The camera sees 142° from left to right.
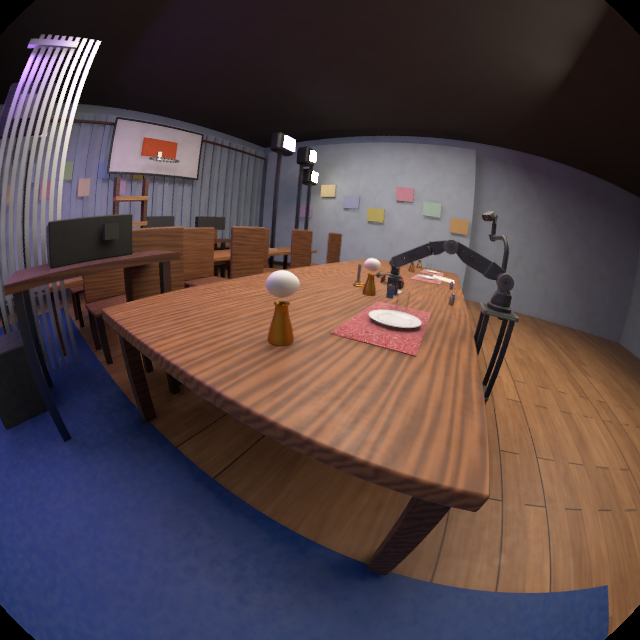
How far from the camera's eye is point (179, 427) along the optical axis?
1.345 meters

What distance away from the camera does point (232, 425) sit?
145.5cm

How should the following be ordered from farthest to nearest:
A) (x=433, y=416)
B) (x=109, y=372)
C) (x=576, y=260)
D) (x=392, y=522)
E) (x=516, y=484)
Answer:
(x=576, y=260) → (x=109, y=372) → (x=516, y=484) → (x=392, y=522) → (x=433, y=416)

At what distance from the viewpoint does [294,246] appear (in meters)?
3.406

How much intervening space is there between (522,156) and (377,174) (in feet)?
13.098

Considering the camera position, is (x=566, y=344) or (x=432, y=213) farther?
(x=432, y=213)

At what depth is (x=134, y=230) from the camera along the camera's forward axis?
148.6 cm

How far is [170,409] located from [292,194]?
7.051 metres

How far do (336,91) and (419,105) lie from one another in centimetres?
170.1

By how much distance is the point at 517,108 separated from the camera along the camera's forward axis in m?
2.525

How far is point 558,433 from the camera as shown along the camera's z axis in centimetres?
130.6

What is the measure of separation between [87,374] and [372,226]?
6415 mm

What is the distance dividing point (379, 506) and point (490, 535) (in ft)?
1.981

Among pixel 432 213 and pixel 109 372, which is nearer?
pixel 109 372

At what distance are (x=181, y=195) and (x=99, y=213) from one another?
7.167 feet

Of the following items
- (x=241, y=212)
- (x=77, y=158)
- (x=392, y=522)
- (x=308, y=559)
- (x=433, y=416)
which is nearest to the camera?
(x=433, y=416)

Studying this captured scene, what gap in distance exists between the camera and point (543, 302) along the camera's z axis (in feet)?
15.940

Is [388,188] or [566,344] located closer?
[566,344]

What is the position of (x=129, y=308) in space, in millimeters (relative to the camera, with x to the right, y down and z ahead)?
(-989, -60, 1087)

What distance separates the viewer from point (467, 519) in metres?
0.848

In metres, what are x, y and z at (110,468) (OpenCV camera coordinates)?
(-1.121, 0.794, 0.893)

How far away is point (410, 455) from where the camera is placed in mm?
436

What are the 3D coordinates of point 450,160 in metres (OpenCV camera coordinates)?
(3.114, -3.807, 4.794)
